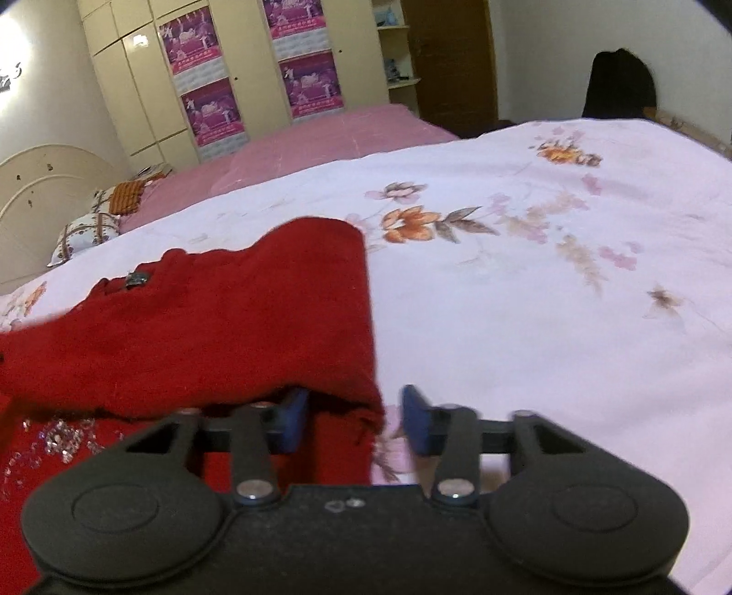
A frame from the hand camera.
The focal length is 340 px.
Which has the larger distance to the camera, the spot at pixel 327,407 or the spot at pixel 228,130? spot at pixel 228,130
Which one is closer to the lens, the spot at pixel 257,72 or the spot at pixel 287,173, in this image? spot at pixel 287,173
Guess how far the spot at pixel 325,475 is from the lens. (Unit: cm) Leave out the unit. 12.1
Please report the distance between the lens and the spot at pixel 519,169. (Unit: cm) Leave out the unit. 31.7
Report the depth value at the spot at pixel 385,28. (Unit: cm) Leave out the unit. 187.1
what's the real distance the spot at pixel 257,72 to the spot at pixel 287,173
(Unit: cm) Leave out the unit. 148.9
